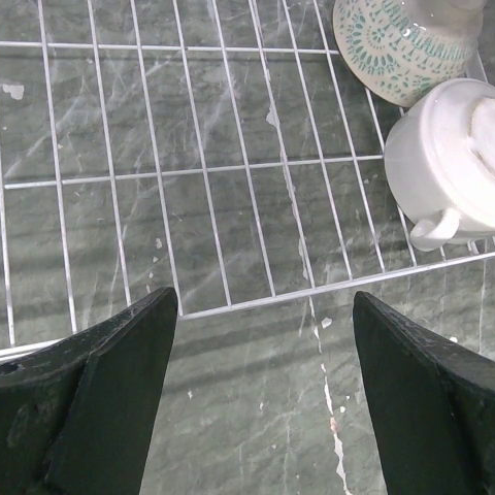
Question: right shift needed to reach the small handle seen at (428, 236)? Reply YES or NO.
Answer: YES

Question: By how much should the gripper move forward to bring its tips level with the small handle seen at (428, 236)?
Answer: Approximately 3.3 inches.

